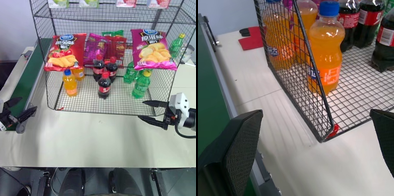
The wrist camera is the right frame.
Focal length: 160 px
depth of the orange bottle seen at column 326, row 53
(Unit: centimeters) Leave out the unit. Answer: 25.4
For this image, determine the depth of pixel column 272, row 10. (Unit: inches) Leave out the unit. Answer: 11.7
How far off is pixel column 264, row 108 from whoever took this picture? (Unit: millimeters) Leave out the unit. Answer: 301
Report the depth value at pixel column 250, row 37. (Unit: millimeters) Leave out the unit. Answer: 523
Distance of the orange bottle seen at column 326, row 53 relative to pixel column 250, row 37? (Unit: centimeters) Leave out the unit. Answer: 35.5
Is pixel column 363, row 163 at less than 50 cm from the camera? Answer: Yes.
